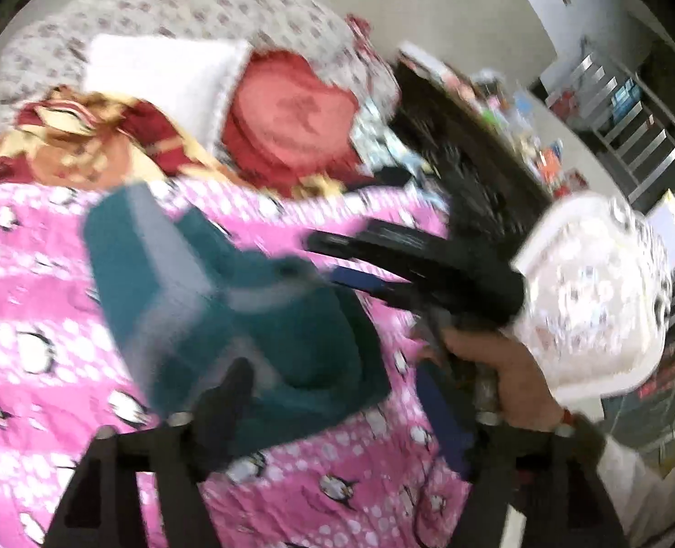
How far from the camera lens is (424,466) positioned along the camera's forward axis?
0.34 m

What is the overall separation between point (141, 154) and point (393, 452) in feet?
2.12

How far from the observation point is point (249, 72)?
1.829ft

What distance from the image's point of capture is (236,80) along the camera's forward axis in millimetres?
537

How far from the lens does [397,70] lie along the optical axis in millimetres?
956

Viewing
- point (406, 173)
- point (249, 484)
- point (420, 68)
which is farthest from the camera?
point (420, 68)

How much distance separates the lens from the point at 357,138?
0.67 metres

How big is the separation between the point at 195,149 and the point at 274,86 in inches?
11.30

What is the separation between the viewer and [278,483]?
237mm

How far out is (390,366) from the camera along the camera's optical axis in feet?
1.29

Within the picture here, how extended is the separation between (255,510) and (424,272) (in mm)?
290

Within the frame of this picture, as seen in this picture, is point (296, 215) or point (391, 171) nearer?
point (296, 215)

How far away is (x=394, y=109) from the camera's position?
2.794 ft

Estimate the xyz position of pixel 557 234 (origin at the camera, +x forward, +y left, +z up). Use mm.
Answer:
(481, -492, 96)

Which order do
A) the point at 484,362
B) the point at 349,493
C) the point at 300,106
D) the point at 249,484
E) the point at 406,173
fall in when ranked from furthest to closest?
the point at 406,173
the point at 300,106
the point at 349,493
the point at 249,484
the point at 484,362

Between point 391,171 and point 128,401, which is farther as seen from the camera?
point 391,171

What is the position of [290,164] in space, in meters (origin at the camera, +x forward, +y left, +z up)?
(0.644, 0.113, 0.271)

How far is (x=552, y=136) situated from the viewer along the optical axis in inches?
41.75

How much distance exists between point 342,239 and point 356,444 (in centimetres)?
25.5

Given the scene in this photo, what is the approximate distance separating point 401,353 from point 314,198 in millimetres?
393

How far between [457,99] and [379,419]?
1.04 m

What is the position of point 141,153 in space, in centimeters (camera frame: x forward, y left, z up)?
(39.1, 36.2, 23.0)

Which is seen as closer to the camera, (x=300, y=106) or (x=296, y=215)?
(x=296, y=215)
